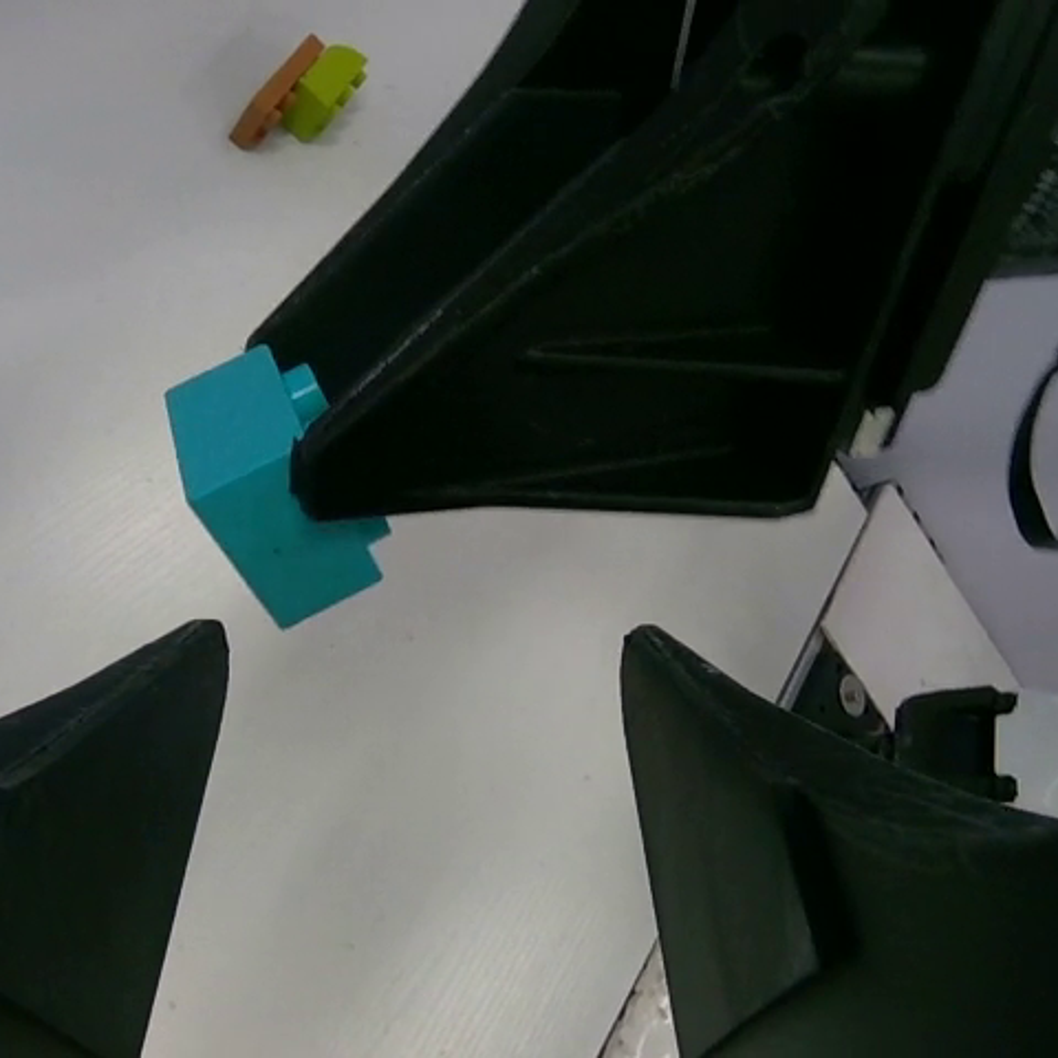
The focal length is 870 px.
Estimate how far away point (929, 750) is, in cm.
46.6
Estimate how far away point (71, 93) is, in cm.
38.2
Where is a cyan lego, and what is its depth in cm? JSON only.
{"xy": [256, 492], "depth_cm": 12.0}
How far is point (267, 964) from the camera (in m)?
0.345
